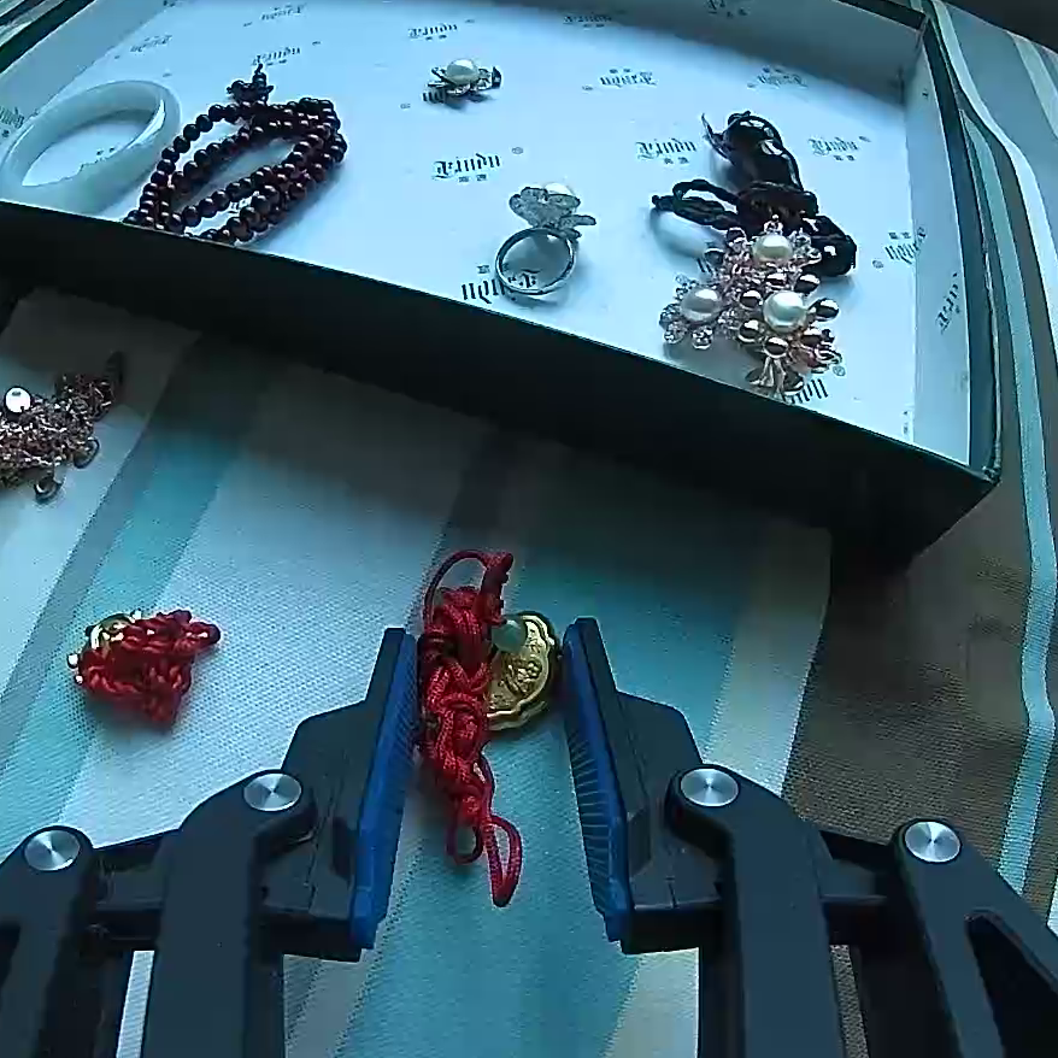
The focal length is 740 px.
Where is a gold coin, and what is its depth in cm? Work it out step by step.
Position in the image: (518, 674)
Edges: (512, 729), (530, 612)
Span in pixels = sqrt((530 - 512)^2 + (729 - 612)^2) = 118 px
Actual span ≈ 2.1 cm
Distance from the camera = focal length * actual span / span in pixels = 740 * 2.1 / 118 = 13.2 cm
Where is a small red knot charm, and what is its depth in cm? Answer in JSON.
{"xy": [136, 663], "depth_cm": 12.0}
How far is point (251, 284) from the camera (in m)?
0.14
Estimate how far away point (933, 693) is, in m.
0.12
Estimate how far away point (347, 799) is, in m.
0.08
